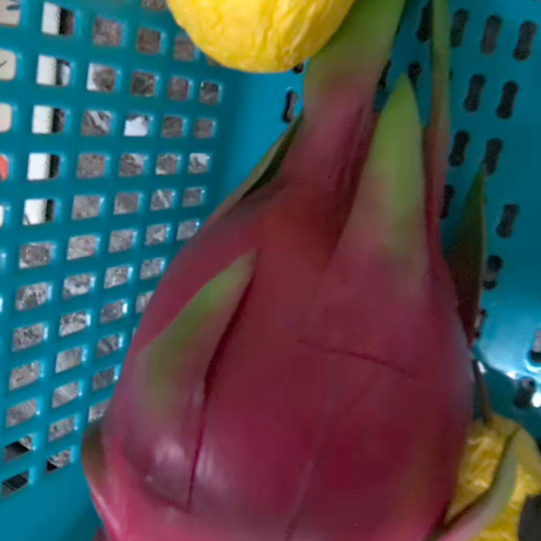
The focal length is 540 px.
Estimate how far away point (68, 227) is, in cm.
13.9
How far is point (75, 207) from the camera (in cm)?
14.5
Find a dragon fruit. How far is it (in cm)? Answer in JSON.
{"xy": [289, 391], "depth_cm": 10.0}
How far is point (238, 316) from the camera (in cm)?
10.5
